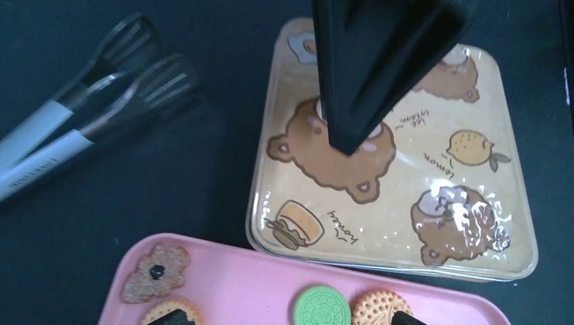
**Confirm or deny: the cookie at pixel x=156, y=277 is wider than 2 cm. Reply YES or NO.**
YES

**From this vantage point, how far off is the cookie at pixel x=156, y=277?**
About 22.1 cm

